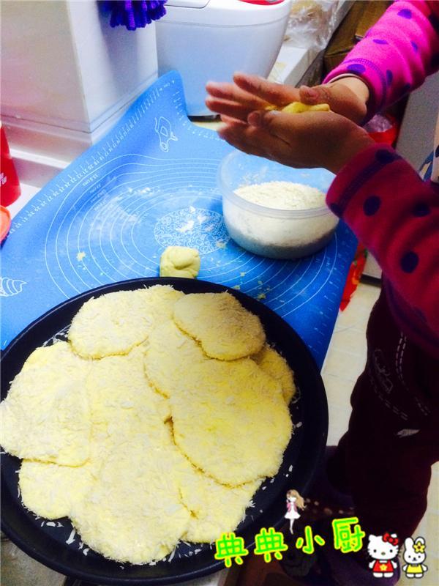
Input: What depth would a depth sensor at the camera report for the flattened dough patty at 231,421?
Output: approximately 0.444 m
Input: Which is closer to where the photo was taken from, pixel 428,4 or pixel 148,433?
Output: pixel 148,433
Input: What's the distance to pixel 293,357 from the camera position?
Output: approximately 0.493 m
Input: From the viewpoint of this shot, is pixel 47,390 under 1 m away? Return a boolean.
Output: true
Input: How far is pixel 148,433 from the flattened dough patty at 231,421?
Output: approximately 0.060 m
